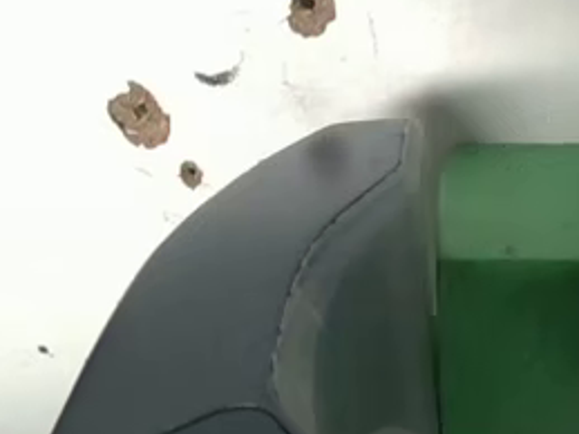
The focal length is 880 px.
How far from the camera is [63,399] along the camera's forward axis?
0.689 ft

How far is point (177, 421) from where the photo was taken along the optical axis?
7.7 centimetres

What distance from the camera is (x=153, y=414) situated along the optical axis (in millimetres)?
78

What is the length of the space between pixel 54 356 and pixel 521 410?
0.387 ft

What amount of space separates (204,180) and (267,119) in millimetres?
19

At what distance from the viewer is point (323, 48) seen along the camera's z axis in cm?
15.5

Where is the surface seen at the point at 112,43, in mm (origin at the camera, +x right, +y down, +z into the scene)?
(-31, -31, 163)

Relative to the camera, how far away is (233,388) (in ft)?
0.259

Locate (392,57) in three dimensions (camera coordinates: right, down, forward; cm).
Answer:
(1.8, -2.8, 15.3)

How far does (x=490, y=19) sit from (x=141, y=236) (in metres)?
0.083

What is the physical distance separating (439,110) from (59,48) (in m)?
0.070

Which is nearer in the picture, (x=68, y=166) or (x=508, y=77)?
(x=508, y=77)

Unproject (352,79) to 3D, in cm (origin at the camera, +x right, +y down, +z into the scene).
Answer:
(1.2, -2.5, 15.7)

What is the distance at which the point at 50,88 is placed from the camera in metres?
0.170

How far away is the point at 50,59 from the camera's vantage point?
167 mm

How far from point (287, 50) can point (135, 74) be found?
0.029 metres

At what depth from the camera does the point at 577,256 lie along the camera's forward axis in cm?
11.4

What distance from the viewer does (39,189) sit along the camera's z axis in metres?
0.182

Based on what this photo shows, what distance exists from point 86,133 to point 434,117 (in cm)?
6.7
